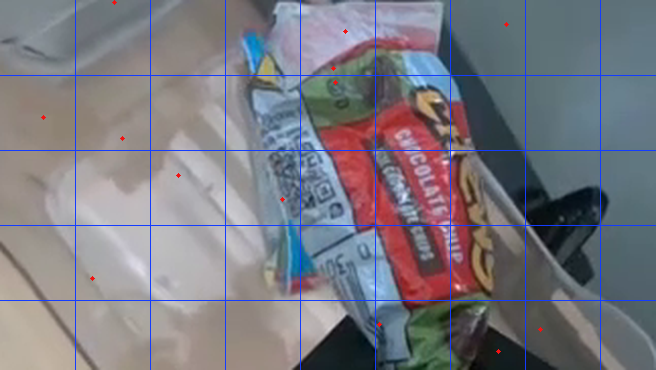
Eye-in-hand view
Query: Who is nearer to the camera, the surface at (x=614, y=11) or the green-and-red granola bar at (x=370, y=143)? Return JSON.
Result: {"value": "green-and-red granola bar at (x=370, y=143)"}
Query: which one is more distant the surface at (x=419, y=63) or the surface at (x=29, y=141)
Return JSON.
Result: {"value": "surface at (x=29, y=141)"}
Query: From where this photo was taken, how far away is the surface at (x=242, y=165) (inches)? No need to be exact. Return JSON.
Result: {"value_in": 13}
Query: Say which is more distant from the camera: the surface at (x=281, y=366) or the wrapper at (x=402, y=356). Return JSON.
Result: {"value": "surface at (x=281, y=366)"}
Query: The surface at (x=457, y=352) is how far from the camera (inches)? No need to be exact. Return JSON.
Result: {"value_in": 3}
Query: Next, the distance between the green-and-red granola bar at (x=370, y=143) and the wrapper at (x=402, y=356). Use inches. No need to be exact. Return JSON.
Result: {"value_in": 1}
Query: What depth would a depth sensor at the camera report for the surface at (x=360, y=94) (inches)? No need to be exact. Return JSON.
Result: {"value_in": 4}
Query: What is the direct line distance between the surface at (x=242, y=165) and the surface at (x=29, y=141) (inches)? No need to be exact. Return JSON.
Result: {"value_in": 4}
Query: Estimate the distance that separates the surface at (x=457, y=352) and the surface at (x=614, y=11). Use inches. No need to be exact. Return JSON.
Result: {"value_in": 60}
